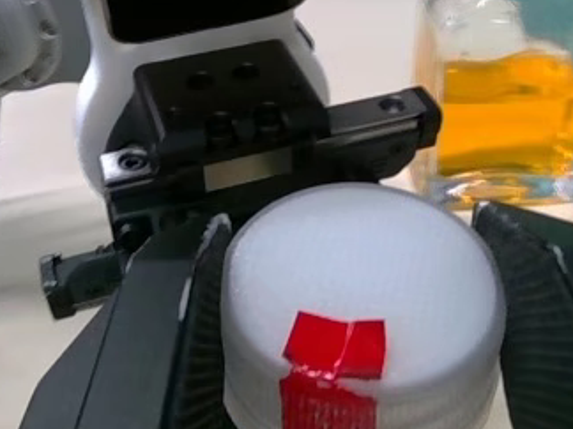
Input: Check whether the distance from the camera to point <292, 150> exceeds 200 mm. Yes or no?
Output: no
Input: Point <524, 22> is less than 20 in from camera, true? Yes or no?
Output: yes
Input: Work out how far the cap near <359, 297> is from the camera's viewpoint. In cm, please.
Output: Close to 8.5 cm.
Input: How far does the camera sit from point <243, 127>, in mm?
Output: About 137 mm from the camera.
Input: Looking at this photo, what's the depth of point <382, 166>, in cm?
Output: It's 15.4 cm away.
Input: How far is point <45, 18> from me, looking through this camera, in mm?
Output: The depth is 223 mm.
